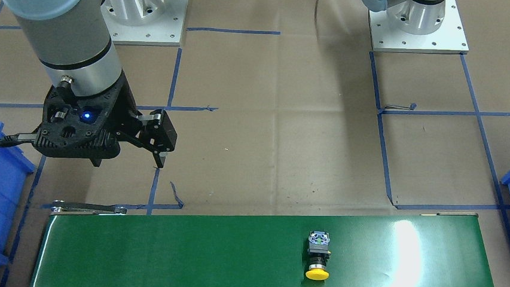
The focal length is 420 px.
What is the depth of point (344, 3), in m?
1.141
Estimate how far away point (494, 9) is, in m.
1.181
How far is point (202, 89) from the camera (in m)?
0.994
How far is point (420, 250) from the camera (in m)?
0.753
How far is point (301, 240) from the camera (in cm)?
75.5
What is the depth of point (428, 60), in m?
1.077
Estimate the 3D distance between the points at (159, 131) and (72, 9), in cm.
19.2
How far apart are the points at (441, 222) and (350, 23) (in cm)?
59.6
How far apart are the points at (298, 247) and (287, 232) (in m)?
0.033
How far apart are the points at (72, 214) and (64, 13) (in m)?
0.488
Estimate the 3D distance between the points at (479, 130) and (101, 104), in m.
0.813
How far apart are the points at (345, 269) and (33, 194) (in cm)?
64.0
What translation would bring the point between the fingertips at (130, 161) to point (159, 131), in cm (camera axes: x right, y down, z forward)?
6.9, -4.2, -7.2
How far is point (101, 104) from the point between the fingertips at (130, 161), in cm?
17.1
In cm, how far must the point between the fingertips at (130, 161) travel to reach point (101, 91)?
17.5
